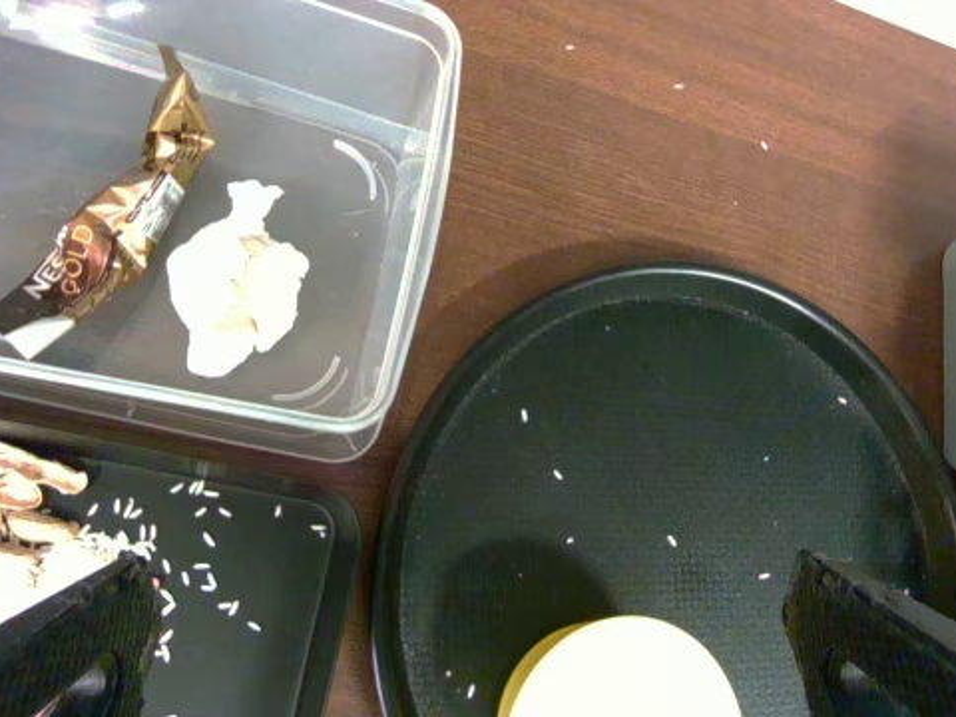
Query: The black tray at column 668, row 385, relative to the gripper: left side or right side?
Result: right
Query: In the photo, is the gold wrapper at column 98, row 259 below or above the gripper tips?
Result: above
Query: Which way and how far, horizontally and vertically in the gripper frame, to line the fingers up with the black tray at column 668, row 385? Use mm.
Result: right 113 mm, down 110 mm
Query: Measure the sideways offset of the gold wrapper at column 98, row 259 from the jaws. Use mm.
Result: left 171 mm
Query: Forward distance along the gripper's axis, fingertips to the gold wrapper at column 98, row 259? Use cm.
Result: 21.0 cm
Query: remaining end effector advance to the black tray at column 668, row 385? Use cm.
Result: 26.7 cm
